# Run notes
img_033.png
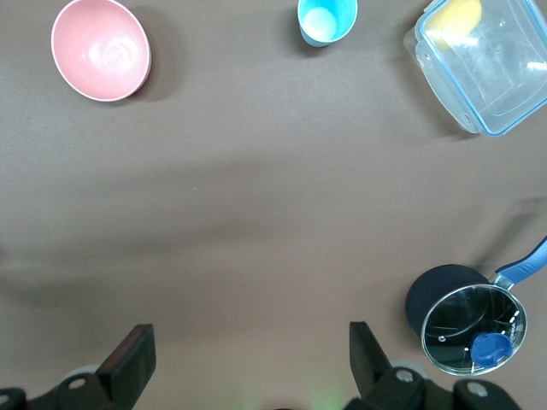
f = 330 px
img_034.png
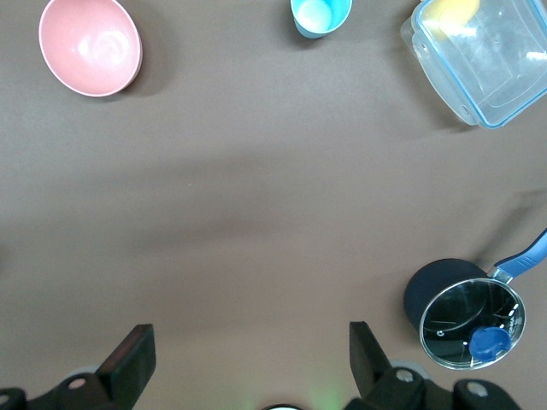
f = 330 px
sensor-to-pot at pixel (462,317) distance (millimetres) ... 608
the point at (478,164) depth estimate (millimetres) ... 551
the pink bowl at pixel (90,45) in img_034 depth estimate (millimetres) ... 486
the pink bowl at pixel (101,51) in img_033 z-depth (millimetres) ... 497
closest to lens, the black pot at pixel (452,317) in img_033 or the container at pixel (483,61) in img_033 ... container
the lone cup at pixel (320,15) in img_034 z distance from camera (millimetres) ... 484
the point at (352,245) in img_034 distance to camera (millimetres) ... 589
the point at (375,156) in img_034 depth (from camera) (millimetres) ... 546
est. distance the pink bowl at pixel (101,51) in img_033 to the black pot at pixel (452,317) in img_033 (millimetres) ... 745
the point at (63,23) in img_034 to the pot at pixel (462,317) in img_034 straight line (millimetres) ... 807
